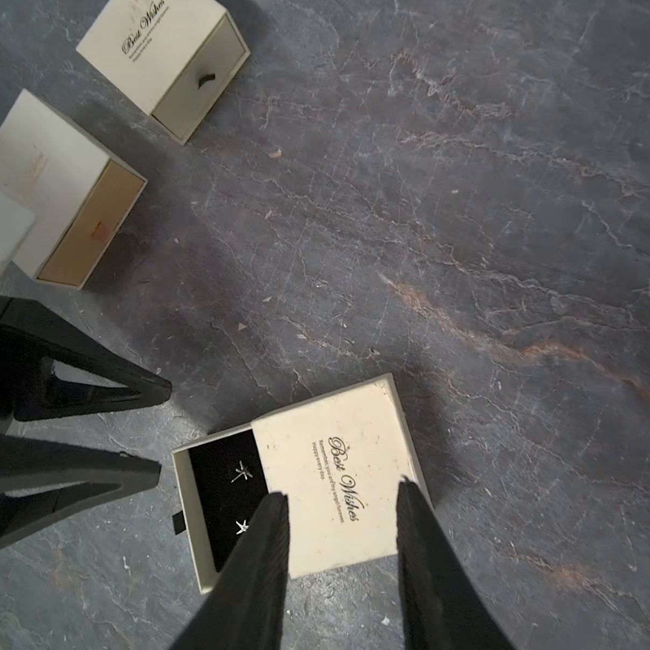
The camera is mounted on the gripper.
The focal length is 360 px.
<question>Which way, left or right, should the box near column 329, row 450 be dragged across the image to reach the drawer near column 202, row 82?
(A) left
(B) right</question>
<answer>A</answer>
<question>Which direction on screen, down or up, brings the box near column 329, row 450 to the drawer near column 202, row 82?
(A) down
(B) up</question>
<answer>B</answer>
